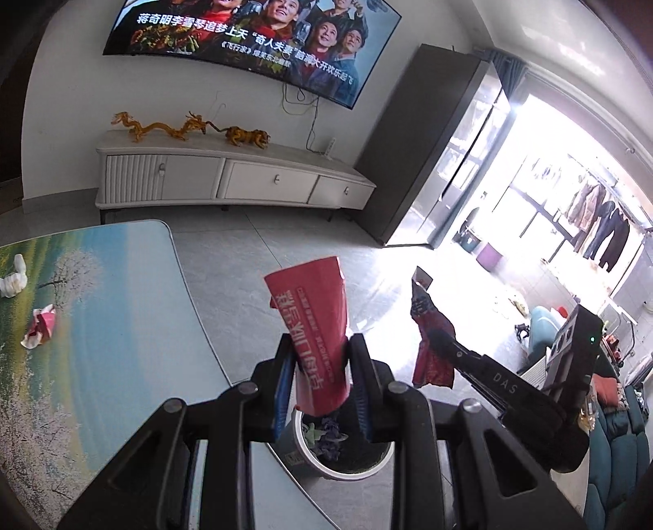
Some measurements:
Measured from the camera, the spot at (487, 256) is 309 centimeters away.
Measured in 3D, the distance from the spot at (363, 359) to the spot at (487, 256) is 384 centimeters.
The estimated distance from the spot at (433, 247) to the spot at (535, 288) is 201 centimeters.
